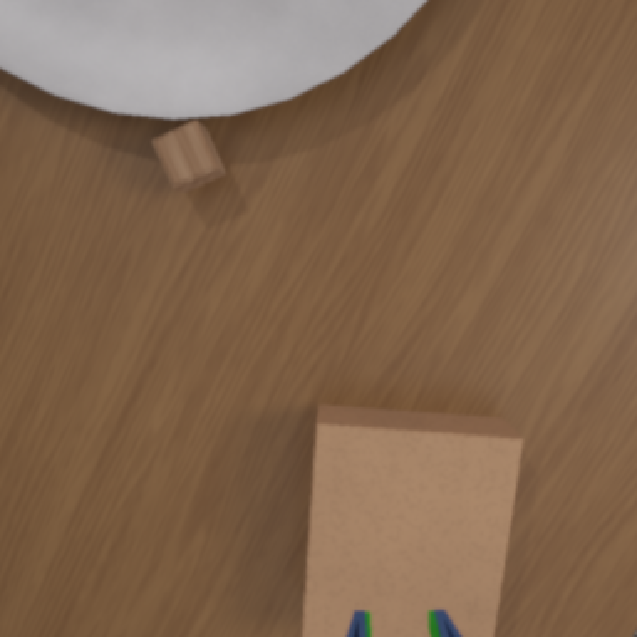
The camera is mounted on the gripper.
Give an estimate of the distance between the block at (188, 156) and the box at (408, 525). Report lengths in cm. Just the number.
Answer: 16.3
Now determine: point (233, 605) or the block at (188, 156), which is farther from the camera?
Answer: point (233, 605)
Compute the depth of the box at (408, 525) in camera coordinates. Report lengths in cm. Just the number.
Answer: 22.2
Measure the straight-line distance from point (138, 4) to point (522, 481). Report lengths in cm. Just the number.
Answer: 24.4
